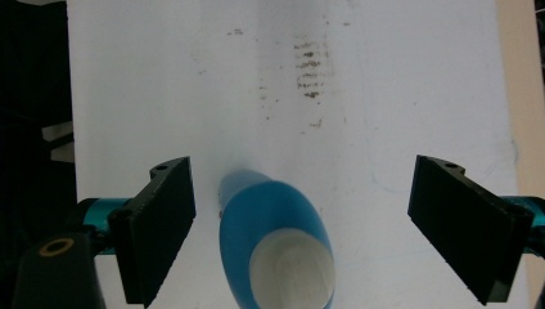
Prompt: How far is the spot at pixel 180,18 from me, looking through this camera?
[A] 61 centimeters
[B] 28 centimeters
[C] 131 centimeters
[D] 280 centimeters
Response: B

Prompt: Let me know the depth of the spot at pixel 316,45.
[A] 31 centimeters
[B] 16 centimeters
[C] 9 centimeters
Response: A

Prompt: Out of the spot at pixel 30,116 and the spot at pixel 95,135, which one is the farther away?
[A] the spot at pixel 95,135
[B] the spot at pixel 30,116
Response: B

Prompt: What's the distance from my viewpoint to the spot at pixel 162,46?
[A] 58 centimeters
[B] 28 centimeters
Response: B

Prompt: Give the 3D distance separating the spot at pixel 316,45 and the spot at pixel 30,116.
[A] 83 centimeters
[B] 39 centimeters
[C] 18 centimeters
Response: B

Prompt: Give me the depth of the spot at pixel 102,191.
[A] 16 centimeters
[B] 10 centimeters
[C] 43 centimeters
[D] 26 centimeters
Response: D

